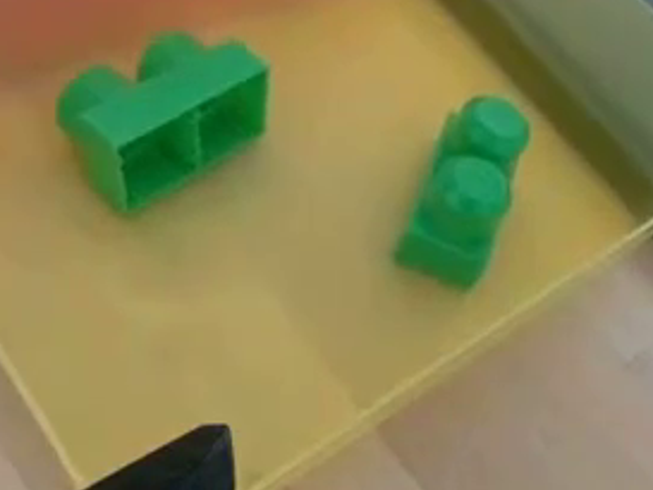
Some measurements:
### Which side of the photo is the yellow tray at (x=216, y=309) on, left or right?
left

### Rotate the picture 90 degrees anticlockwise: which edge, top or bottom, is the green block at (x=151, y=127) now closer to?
bottom

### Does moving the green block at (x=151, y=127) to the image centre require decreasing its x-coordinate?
no

